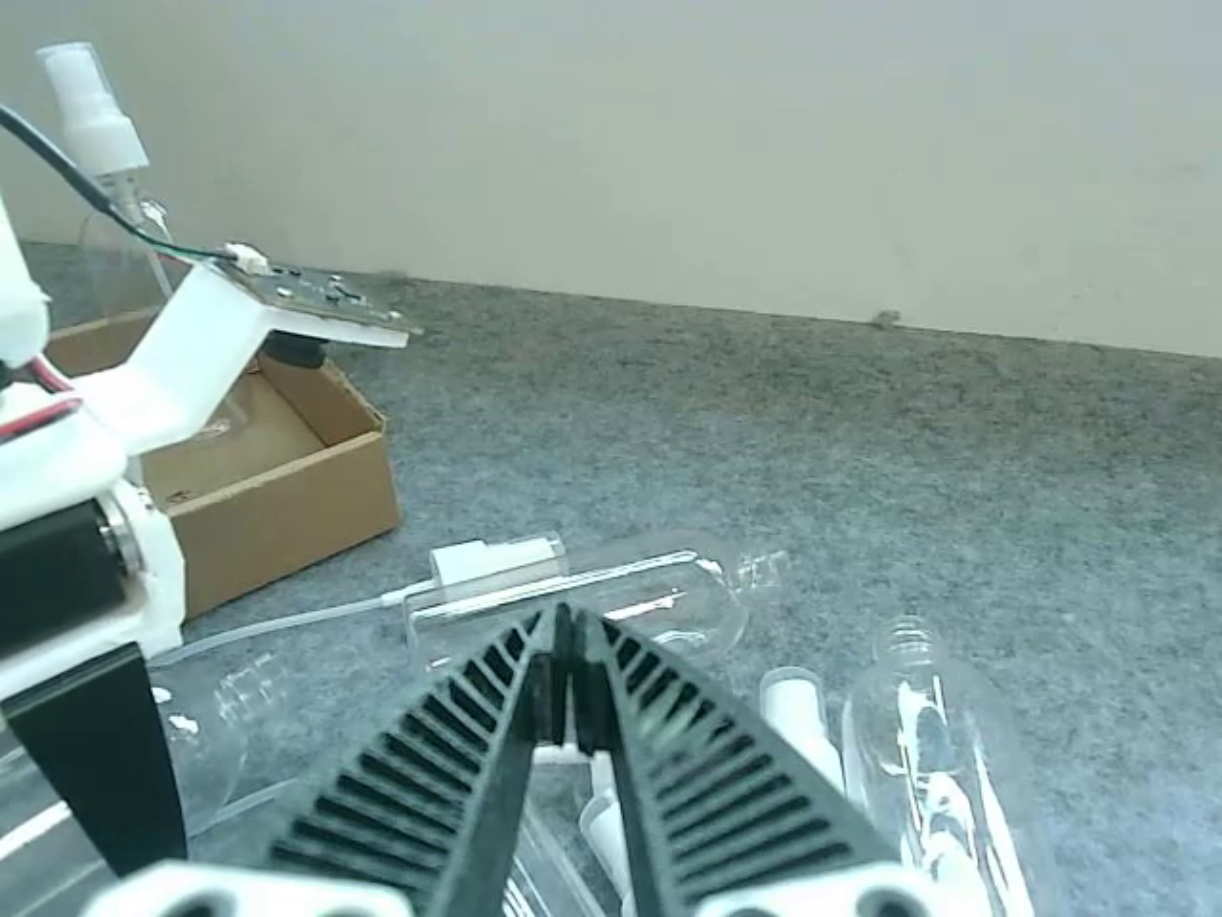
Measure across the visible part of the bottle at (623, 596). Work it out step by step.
Real size ≈ 11.8 cm
Edges: (407, 605), (768, 591)
Apparent size = √((768 − 407)² + (605 − 591)²) = 361 px
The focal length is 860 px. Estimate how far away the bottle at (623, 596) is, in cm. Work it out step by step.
Depth = focal length × real size ÷ apparent size = 860 × 11.8 ÷ 361 = 28.1 cm
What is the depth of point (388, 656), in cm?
26.4
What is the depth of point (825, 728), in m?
0.229
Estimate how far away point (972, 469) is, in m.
0.337
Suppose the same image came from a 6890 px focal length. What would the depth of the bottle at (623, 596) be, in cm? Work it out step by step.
Depth = focal length × real size ÷ apparent size = 6890 × 11.8 ÷ 361 = 225.2 cm
